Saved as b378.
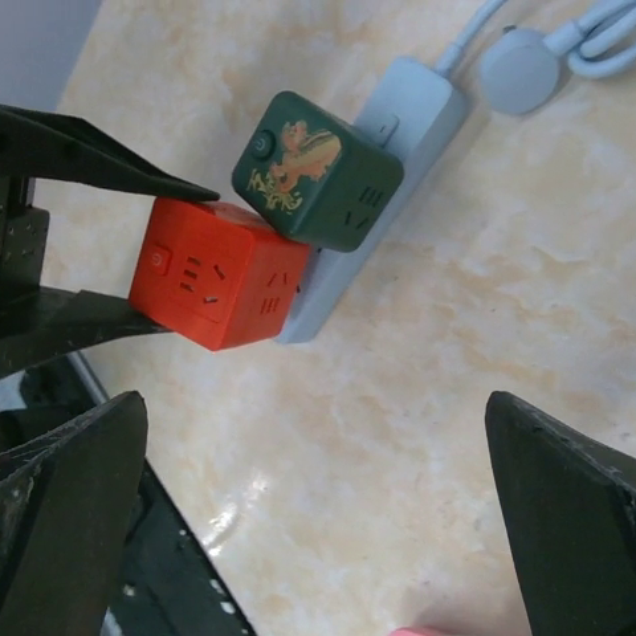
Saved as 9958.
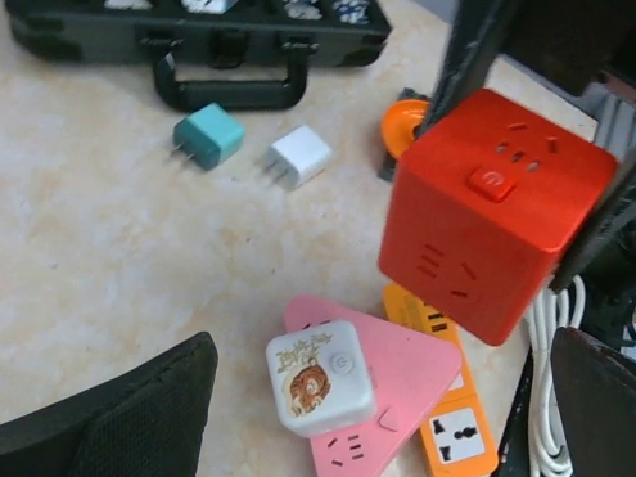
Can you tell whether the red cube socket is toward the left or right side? right
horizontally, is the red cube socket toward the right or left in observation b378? left
